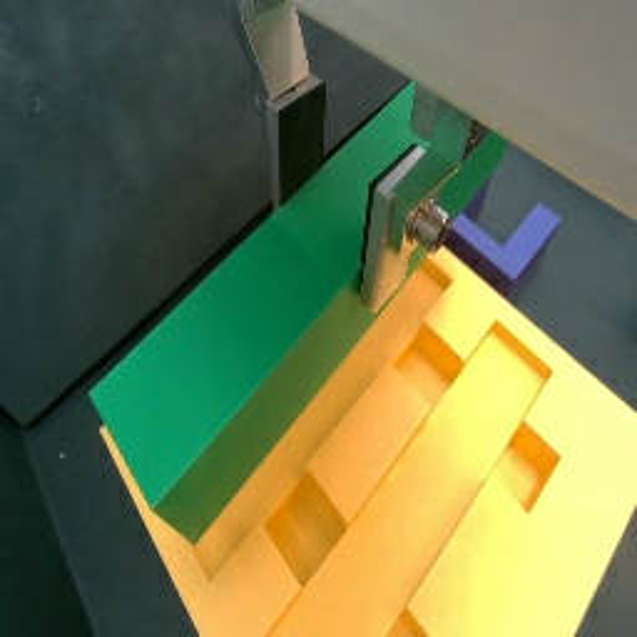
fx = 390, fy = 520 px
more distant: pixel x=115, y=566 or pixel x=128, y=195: pixel x=128, y=195
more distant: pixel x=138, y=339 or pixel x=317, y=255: pixel x=138, y=339
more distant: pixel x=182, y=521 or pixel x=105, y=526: pixel x=105, y=526
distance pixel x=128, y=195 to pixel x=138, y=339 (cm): 8.9
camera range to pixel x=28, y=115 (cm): 27.6
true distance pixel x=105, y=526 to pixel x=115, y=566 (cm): 2.2
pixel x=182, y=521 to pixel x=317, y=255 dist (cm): 7.7
